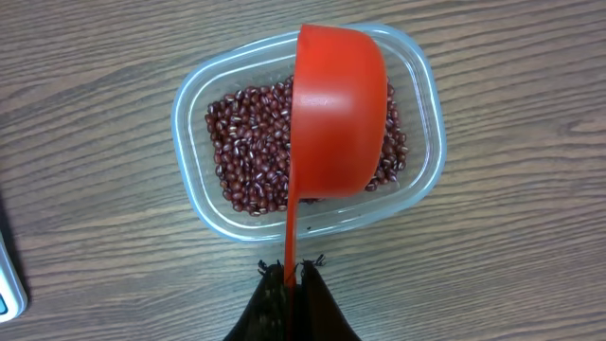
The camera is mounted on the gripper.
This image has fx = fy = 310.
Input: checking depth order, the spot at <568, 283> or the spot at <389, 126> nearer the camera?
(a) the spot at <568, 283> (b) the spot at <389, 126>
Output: (b)
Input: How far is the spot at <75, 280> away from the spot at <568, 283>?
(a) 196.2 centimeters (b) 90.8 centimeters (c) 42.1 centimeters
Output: (c)
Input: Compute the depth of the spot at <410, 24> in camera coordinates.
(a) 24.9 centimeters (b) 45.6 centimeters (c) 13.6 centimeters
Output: (a)
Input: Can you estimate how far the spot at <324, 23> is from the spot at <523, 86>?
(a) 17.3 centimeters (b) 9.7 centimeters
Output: (a)
